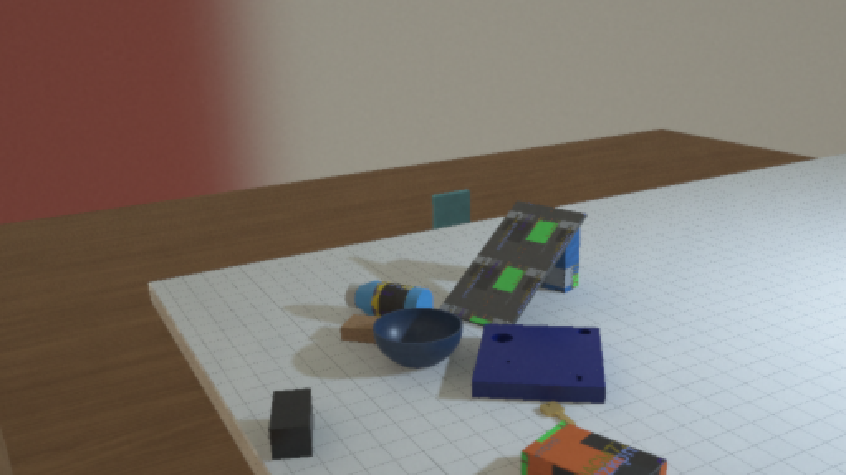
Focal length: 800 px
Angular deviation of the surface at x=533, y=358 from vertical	90 deg
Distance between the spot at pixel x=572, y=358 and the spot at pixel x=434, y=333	15.5 cm
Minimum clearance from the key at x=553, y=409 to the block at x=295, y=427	20.4 cm
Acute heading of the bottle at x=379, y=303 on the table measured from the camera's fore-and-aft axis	61 deg
